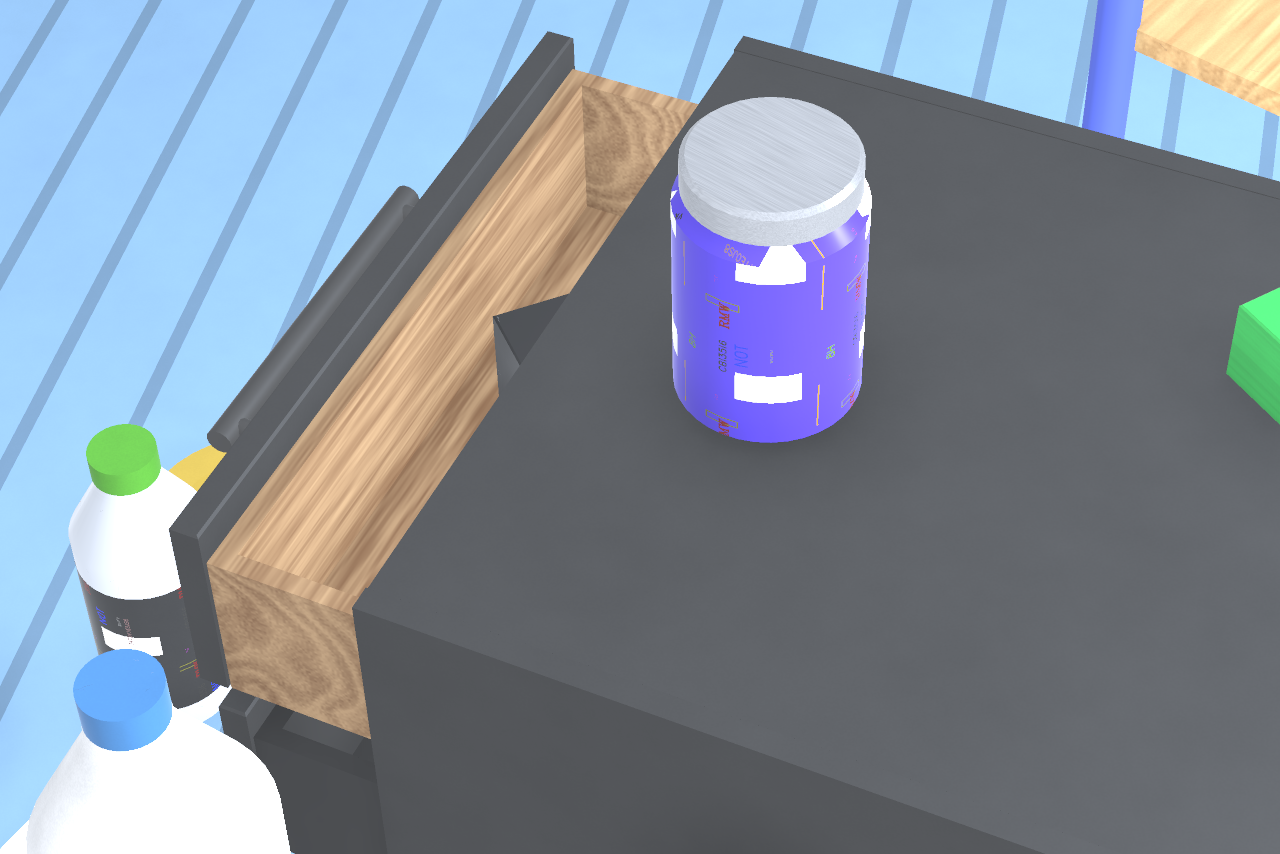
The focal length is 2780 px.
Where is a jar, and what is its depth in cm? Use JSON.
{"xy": [769, 269], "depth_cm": 91.3}
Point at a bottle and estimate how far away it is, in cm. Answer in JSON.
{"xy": [137, 561], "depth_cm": 120.0}
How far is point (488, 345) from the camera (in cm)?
115.2
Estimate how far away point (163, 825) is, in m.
0.920
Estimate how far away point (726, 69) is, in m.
1.124
